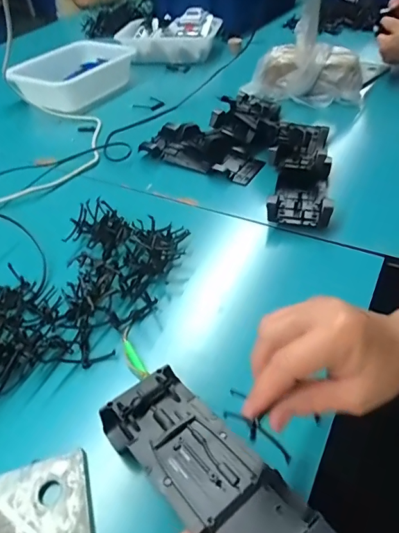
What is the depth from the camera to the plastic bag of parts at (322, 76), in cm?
78.1
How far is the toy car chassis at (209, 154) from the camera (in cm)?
63.5
